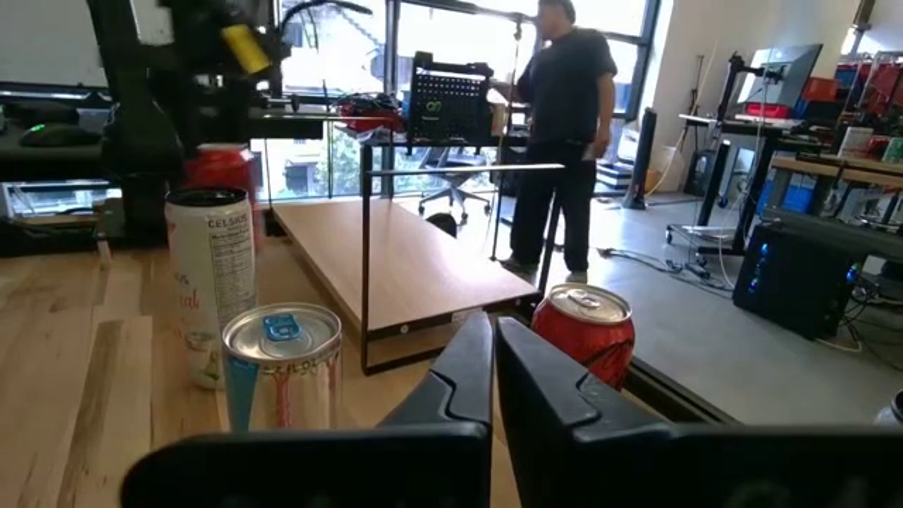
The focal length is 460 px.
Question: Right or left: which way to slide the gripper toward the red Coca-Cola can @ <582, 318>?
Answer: Right.

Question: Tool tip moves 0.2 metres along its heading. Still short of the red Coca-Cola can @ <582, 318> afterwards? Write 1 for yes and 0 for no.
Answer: 1

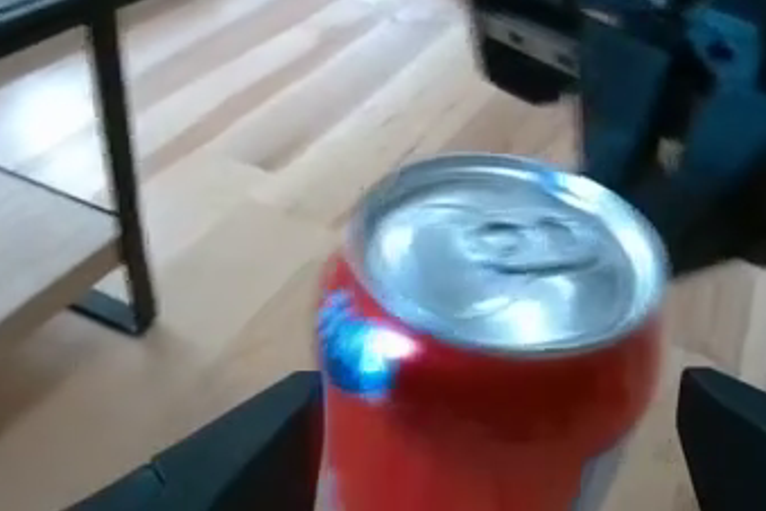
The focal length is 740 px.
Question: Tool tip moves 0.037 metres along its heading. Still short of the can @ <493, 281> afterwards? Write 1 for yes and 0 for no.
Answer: 0

